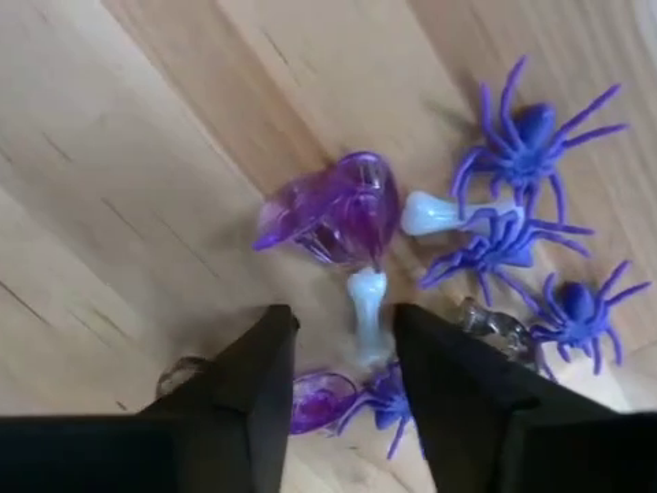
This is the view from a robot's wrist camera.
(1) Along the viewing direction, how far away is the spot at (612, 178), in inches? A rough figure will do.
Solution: approx. 4 inches
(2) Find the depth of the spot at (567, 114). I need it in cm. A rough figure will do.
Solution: approx. 9 centimetres
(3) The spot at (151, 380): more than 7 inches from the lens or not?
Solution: no
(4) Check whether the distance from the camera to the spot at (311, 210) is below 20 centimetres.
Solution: yes
